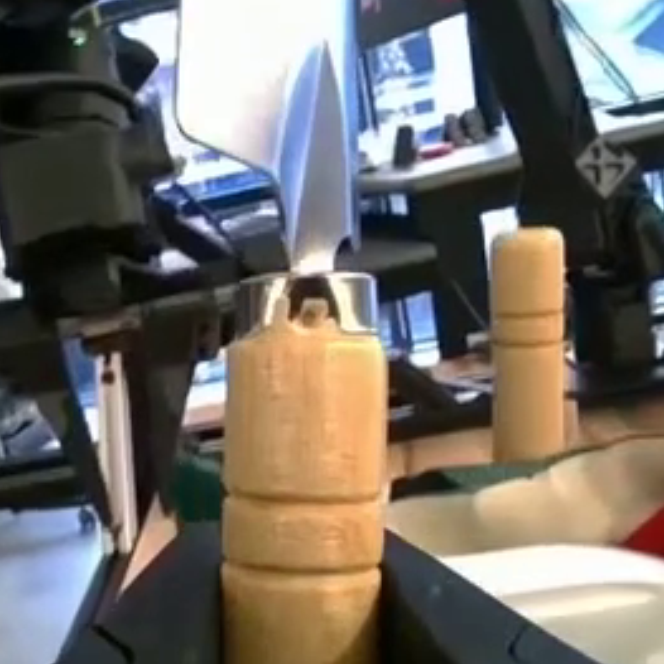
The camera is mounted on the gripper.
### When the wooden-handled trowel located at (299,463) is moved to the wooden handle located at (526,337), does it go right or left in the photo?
right

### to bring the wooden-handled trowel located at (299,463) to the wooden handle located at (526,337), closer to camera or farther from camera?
farther

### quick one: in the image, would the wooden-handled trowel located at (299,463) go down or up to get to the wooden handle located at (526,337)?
up

